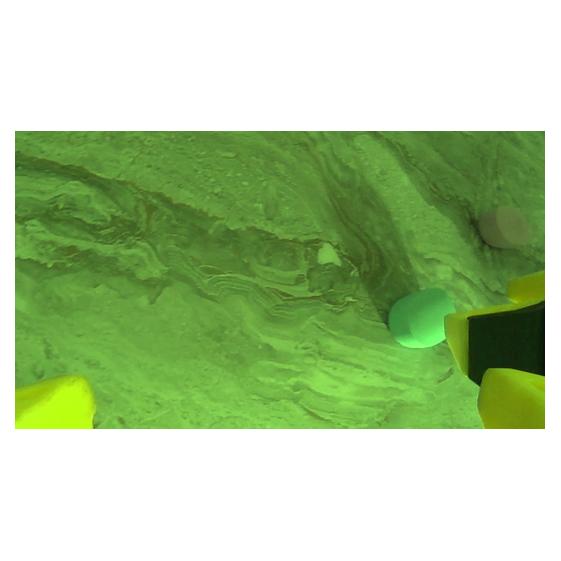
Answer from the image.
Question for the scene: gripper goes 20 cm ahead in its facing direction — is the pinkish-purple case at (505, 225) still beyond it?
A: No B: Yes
B

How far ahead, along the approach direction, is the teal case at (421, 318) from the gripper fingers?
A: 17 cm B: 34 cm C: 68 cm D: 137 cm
A

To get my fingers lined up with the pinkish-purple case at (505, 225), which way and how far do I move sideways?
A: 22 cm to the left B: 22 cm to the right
B

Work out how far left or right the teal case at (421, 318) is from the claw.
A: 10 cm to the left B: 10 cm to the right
B

